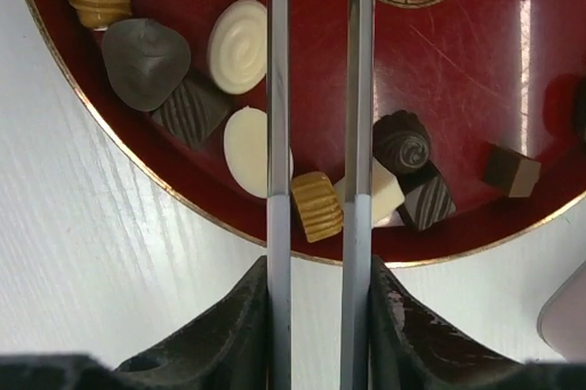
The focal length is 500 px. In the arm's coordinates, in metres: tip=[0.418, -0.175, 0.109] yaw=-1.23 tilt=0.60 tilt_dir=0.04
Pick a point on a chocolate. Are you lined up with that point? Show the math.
Chocolate: at (401, 138)
Going straight down, the gripper lands at: (289, 197)
Offset right in the image ≈ 0.052 m
Offset up in the image ≈ 0.023 m
Image right, in the arm's axes = (cos(yaw), sin(yaw)) = (cos(-1.23), sin(-1.23)) = (0.334, -0.942)
Image up, in the arm's axes = (-sin(yaw), cos(yaw)) = (0.942, 0.334)
Move = offset right * image right + offset up * image up = 0.052 * (0.334, -0.942) + 0.023 * (0.942, 0.334) = (0.039, -0.041) m
Target = tip + move = (0.418, -0.175) + (0.039, -0.041) = (0.457, -0.216) m
Length of the move = sqrt(0.039^2 + (-0.041)^2) = 0.057 m
Lined up (within 0.02 m)? 0.057 >= 0.02, so no
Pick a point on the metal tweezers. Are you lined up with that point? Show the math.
Metal tweezers: at (356, 234)
Going straight down, the gripper lands at: (289, 197)
Offset right in the image ≈ 0.003 m
Offset up in the image ≈ 0.022 m (measured parallel to the ground, though from here the point appears below the landing spot)
Image right, in the arm's axes = (cos(yaw), sin(yaw)) = (cos(-1.23), sin(-1.23)) = (0.334, -0.942)
Image up, in the arm's axes = (-sin(yaw), cos(yaw)) = (0.942, 0.334)
Move = offset right * image right + offset up * image up = 0.003 * (0.334, -0.942) + 0.022 * (0.942, 0.334) = (0.022, 0.005) m
Target = tip + move = (0.418, -0.175) + (0.022, 0.005) = (0.440, -0.170) m
Length of the move = sqrt(0.022^2 + 0.005^2) = 0.023 m
Lined up (within 0.02 m)? 0.023 >= 0.02, so no
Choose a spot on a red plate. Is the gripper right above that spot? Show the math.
Red plate: at (508, 0)
Going straight down, the gripper lands at: (289, 197)
Offset right in the image ≈ 0.107 m
Offset up in the image ≈ 0.082 m
Image right, in the arm's axes = (cos(yaw), sin(yaw)) = (cos(-1.23), sin(-1.23)) = (0.334, -0.942)
Image up, in the arm's axes = (-sin(yaw), cos(yaw)) = (0.942, 0.334)
Move = offset right * image right + offset up * image up = 0.107 * (0.334, -0.942) + 0.082 * (0.942, 0.334) = (0.113, -0.073) m
Target = tip + move = (0.418, -0.175) + (0.113, -0.073) = (0.531, -0.248) m
Length of the move = sqrt(0.113^2 + (-0.073)^2) = 0.135 m
Lined up (within 0.02 m)? 0.135 >= 0.02, so no
